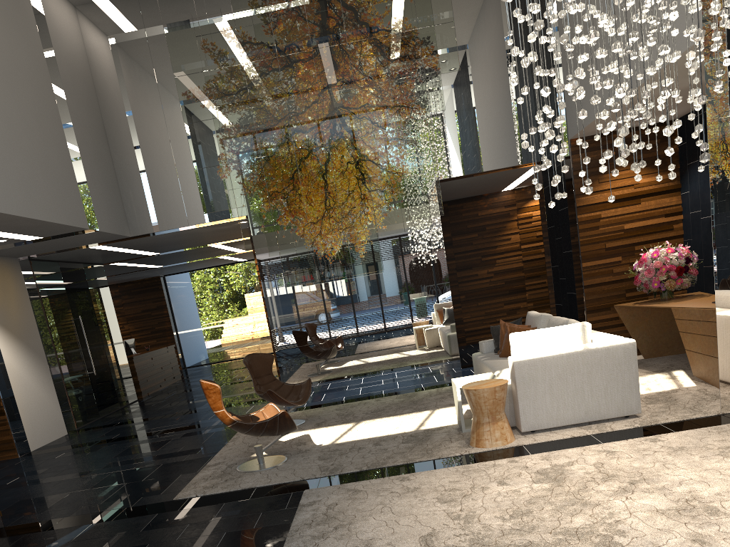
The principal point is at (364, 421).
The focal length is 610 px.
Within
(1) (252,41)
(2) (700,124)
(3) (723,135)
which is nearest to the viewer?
(2) (700,124)

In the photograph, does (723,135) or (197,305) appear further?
(197,305)

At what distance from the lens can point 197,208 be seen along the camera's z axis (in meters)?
9.12

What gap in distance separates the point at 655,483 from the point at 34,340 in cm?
903

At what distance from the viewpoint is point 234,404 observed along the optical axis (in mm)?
10009

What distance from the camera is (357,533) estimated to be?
384 cm

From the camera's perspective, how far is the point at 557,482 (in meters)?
4.12

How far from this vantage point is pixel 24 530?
16.9 ft

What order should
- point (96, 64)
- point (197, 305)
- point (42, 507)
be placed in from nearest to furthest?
point (42, 507) → point (96, 64) → point (197, 305)

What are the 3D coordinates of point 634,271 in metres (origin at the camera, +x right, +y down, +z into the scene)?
(3.43, -1.92, 7.84)

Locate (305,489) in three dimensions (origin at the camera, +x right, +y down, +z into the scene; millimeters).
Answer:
(-478, 551, 4934)

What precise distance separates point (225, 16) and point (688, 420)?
26.5ft

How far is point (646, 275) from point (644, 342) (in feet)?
3.39

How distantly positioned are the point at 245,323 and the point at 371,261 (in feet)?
35.7

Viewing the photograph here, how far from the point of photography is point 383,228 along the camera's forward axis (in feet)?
29.9

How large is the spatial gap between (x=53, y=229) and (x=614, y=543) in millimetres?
7315

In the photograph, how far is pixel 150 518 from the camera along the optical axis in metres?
4.88

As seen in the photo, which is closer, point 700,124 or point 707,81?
point 700,124

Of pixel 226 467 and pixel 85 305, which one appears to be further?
pixel 85 305

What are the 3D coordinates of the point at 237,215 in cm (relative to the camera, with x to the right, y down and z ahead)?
(-190, -306, 913)

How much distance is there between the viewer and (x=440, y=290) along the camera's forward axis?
9286 millimetres

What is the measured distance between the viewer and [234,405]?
9.86m

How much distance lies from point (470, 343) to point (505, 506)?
8846 mm
